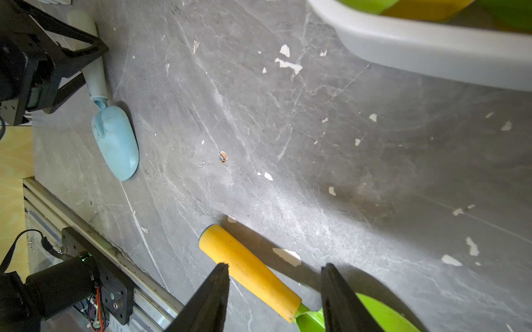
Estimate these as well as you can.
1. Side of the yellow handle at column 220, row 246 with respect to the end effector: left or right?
From what I can see, left.
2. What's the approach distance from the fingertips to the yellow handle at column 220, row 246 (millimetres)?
It's 55 mm.
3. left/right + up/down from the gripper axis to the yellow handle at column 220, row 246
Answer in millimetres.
Go 45 mm to the left and 44 mm down.
